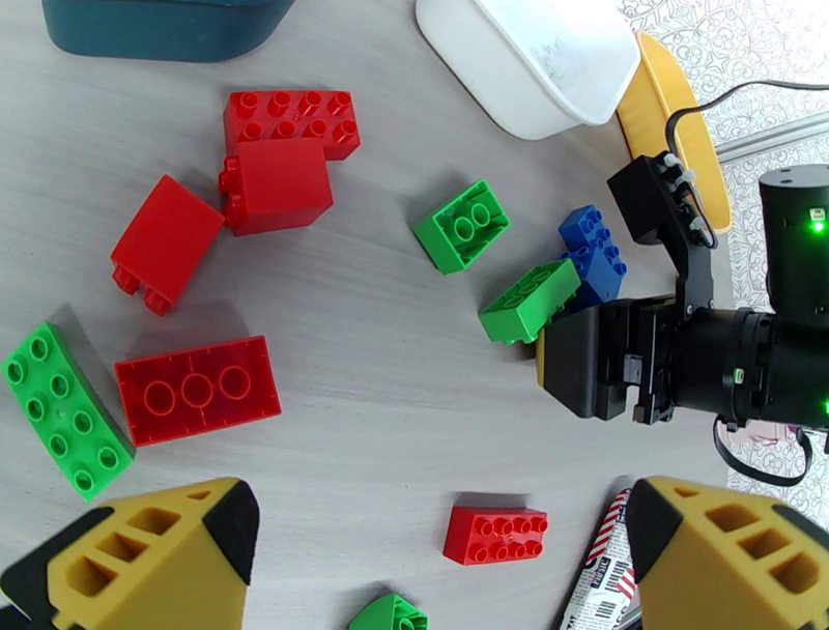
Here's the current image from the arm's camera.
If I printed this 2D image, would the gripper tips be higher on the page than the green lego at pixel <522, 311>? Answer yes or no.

No.

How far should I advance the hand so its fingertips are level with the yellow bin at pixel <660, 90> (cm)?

34.6

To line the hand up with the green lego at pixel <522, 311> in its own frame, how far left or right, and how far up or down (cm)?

right by 5.0, down by 2.6

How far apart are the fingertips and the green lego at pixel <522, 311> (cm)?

15.8

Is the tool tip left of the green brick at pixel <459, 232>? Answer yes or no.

Yes.

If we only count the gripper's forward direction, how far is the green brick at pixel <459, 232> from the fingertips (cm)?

17.0

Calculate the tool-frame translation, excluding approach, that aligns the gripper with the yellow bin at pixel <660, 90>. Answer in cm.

right by 23.1, up by 11.5

